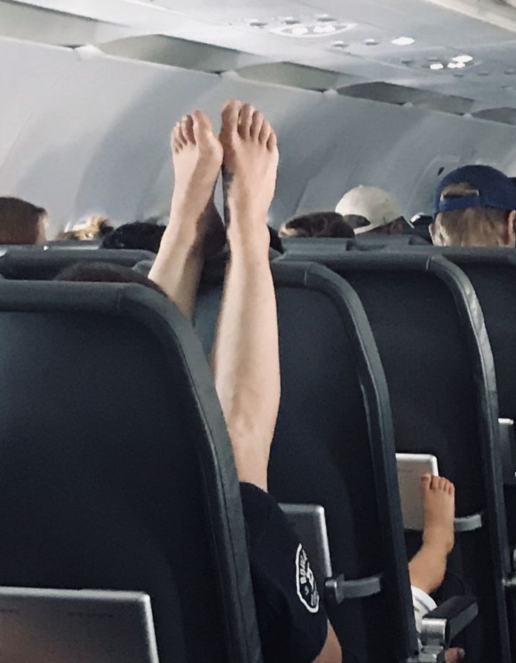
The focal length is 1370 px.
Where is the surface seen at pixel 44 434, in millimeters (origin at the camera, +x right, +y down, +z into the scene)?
(-306, 148, 1953)

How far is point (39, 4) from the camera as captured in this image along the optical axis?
794 cm

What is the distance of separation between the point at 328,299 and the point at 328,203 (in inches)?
531

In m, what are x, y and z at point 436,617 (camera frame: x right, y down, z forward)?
(0.37, 0.60, 2.85)

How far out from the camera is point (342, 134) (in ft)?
50.2

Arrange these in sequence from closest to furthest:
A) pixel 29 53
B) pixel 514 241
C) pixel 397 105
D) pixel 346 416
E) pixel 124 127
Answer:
pixel 346 416, pixel 514 241, pixel 29 53, pixel 124 127, pixel 397 105

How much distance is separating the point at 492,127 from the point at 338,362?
57.2 ft

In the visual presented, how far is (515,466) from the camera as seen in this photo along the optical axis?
3601 millimetres

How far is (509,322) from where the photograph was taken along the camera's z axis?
354cm

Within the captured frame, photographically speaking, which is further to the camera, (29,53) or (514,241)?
(29,53)

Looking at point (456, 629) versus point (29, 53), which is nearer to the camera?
point (456, 629)

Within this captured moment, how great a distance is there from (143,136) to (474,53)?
9.81 feet

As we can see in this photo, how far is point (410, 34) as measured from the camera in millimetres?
9447

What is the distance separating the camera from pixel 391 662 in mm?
2780

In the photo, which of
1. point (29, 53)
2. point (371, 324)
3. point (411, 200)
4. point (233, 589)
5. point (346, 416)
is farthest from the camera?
point (411, 200)

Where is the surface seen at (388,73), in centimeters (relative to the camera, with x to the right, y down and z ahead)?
(117, -232, 1235)

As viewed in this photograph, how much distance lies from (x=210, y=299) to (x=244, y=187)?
24 centimetres

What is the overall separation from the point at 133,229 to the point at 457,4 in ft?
15.8

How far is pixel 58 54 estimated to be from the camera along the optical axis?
9.75 m

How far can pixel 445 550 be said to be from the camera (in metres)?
3.08

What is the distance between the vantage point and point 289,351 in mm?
2642

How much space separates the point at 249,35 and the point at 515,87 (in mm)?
4832
